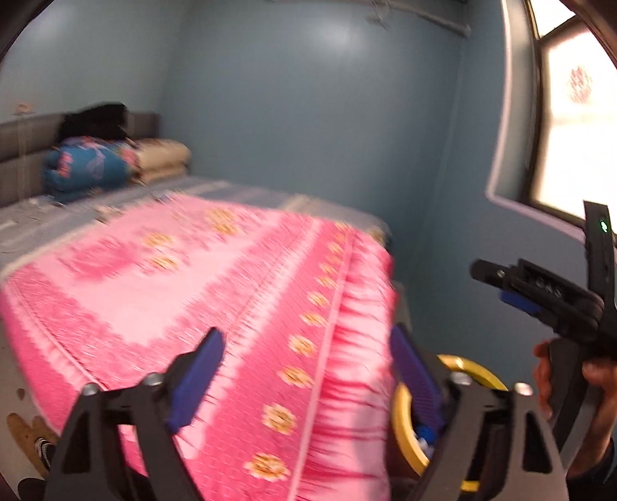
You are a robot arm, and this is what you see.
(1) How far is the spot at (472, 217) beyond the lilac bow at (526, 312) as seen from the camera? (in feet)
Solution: No lilac bow in view, so I can't say.
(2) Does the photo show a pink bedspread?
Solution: Yes.
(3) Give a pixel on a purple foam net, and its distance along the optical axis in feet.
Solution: This photo doesn't show any purple foam net.
